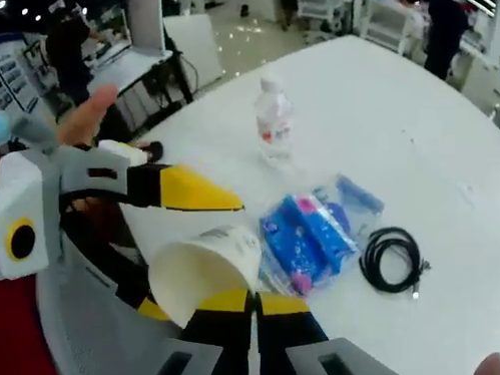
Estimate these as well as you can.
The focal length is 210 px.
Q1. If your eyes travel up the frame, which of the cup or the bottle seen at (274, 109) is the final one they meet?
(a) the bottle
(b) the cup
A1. (a)

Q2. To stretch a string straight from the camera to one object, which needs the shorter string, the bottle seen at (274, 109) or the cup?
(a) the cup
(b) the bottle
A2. (a)

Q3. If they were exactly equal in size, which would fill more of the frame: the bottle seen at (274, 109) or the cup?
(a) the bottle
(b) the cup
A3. (b)

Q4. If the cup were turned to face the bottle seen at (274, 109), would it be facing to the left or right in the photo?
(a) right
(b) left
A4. (a)

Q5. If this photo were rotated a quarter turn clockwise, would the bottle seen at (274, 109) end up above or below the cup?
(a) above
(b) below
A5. (b)

